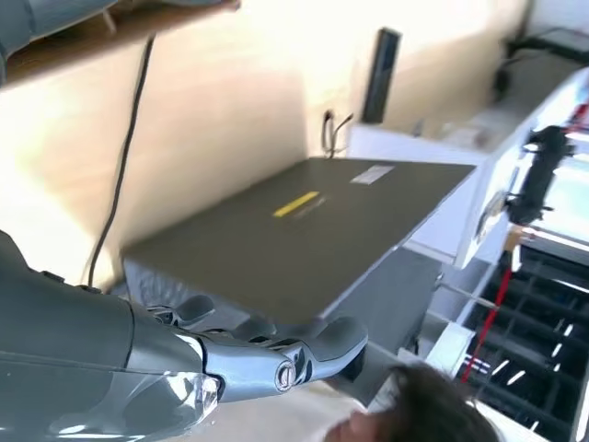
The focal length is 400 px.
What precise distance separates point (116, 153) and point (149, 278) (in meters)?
0.16

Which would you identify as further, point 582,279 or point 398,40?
point 582,279

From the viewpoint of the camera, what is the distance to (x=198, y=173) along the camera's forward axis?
488mm

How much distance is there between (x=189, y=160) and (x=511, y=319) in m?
6.14

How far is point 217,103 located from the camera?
0.47 m

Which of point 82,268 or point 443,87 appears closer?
point 82,268

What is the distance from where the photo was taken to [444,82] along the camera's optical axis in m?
1.09

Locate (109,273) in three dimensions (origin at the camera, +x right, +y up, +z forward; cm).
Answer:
(-21.0, -5.9, 42.9)

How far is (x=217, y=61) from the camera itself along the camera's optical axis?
0.45m

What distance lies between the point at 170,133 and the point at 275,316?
0.26 meters

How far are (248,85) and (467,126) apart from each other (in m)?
0.93

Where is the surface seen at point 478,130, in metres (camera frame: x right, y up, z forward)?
(0.530, 0.263, 1.202)

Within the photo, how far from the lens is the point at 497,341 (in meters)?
5.62

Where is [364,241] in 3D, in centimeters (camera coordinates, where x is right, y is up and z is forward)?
(6.4, -1.9, 37.1)

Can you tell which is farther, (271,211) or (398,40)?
(398,40)

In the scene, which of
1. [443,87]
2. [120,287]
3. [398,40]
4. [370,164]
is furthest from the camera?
[443,87]

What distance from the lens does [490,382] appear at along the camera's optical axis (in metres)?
5.56

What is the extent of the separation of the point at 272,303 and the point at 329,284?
4.8cm

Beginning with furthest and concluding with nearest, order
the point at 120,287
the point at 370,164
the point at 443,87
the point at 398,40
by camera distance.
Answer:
1. the point at 443,87
2. the point at 398,40
3. the point at 370,164
4. the point at 120,287

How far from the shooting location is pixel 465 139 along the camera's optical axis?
1.20 m

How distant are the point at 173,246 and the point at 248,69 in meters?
0.24

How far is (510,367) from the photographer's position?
5.48 m

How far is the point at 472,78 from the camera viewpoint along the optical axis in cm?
128.7
